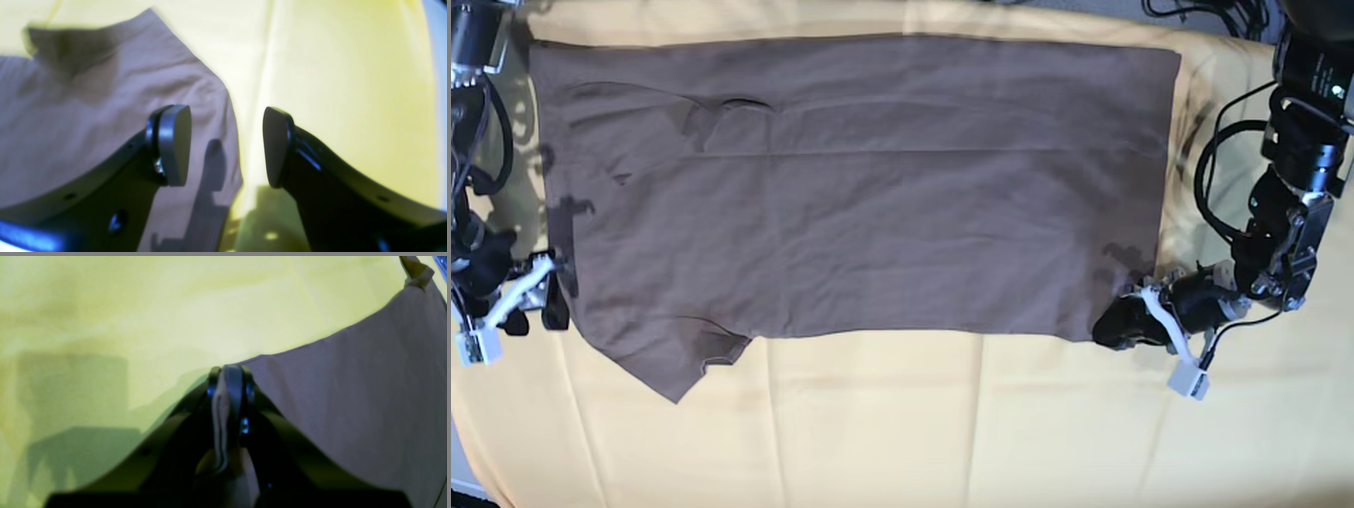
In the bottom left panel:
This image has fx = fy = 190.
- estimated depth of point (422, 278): 24.3 cm.
